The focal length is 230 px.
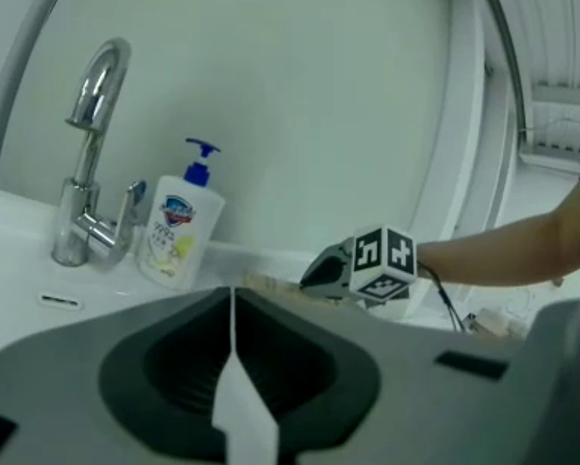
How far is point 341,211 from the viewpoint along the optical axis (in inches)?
31.13

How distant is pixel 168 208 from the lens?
0.25 metres

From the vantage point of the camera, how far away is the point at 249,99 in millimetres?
454

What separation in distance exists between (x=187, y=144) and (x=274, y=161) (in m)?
0.23

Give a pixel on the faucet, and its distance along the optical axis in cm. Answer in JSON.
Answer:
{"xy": [93, 155], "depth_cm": 17.6}

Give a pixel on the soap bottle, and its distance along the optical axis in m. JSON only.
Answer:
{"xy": [177, 230], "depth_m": 0.256}

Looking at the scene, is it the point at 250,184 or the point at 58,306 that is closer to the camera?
the point at 58,306

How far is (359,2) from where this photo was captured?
0.52m

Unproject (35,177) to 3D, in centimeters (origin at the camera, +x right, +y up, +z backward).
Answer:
(-46.7, 7.3, -25.4)

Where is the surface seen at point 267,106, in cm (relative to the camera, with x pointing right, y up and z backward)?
(-4.5, 29.7, -48.8)

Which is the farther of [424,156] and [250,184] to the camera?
[424,156]

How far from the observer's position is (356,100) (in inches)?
25.76

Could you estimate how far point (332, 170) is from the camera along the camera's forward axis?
0.69 meters

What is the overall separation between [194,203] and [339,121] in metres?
0.56

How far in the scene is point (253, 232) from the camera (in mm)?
607

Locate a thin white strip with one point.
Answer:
[244, 433]

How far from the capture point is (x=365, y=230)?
343 mm

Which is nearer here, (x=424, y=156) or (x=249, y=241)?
(x=249, y=241)

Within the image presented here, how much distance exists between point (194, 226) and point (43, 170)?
0.35m

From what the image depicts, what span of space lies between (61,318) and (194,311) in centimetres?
24.2
